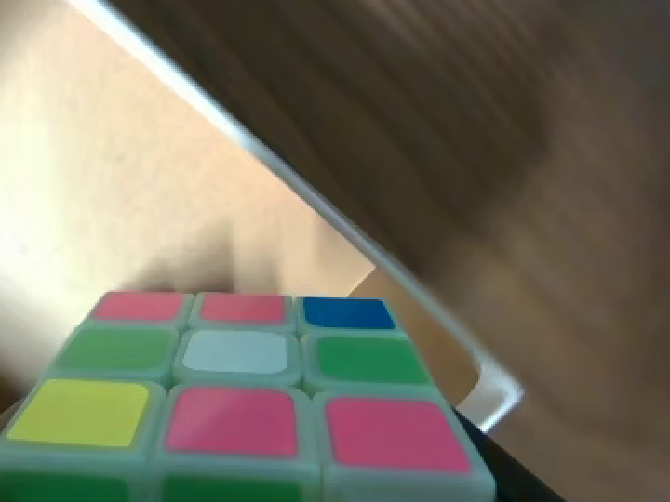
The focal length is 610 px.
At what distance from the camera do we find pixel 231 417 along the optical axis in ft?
0.253

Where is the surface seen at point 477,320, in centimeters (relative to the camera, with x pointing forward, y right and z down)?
(27.2, 5.9, 2.9)

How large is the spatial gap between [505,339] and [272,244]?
0.112 m

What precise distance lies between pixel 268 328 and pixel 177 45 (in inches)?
5.68

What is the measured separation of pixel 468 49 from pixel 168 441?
0.204m

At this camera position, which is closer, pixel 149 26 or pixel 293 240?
pixel 149 26

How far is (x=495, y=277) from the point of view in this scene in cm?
26.8

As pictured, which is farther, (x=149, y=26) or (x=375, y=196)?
(x=375, y=196)

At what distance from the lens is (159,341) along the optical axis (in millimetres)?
94

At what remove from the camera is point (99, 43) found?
7.92 inches

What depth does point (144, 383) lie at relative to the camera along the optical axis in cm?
8.2

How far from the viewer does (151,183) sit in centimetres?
22.0

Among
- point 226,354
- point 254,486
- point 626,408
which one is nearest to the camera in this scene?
point 254,486

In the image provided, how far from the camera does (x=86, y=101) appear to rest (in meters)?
0.205

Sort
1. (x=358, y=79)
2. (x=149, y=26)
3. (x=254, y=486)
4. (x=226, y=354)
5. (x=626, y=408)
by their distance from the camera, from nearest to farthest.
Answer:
1. (x=254, y=486)
2. (x=226, y=354)
3. (x=149, y=26)
4. (x=358, y=79)
5. (x=626, y=408)

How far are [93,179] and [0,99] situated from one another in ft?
0.142

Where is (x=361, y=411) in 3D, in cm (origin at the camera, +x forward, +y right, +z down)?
(8.2, 0.3, 2.1)

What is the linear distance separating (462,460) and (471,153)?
0.188 m

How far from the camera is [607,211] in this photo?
0.270 metres

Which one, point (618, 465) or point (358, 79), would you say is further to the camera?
point (618, 465)

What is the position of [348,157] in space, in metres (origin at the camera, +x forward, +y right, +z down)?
(0.237, 0.005, -0.036)

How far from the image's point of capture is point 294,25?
217mm

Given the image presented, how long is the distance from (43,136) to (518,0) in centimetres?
18.3
